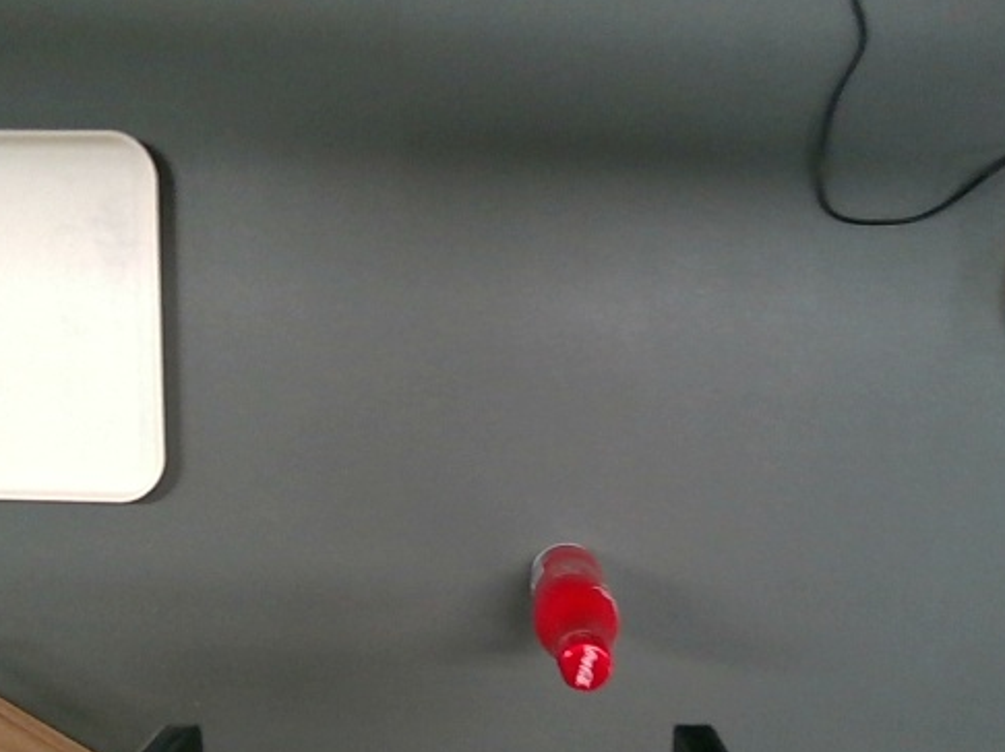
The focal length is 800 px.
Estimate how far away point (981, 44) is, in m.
0.545
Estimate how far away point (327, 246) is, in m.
0.577
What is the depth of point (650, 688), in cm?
60.8
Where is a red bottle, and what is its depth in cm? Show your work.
Location: (577, 622)
Opposite edges: (534, 619), (616, 614)
Apparent size = √((616 − 534)² + (619 − 614)²) = 82 px
Real size ≈ 4.9 cm
Distance from the camera = focal length × real size ÷ apparent size = 800 × 4.9 ÷ 82 = 47.8 cm
